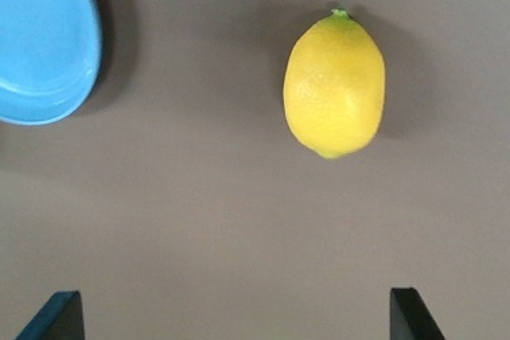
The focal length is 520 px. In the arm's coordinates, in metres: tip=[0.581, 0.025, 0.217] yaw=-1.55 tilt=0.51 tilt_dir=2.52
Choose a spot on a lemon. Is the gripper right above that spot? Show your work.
Lemon: at (337, 67)
Going straight down, the gripper lands at: (338, 80)
Gap right in the image ≈ -0.003 m
Gap up in the image ≈ 0.005 m
Image right, in the arm's axes = (cos(yaw), sin(yaw)) = (cos(-1.55), sin(-1.55)) = (0.021, -1.000)
Image up, in the arm's axes = (-sin(yaw), cos(yaw)) = (1.000, 0.021)
Move = gap right × image right + gap up × image up = -0.003 × (0.021, -1.000) + 0.005 × (1.000, 0.021) = (0.005, 0.003) m
New position = tip + move = (0.581, 0.025) + (0.005, 0.003) = (0.586, 0.028) m
Distance to move = √(0.005² + 0.003²) = 0.006 m
Lined up (within 0.02 m)? 0.006 < 0.02, so yes
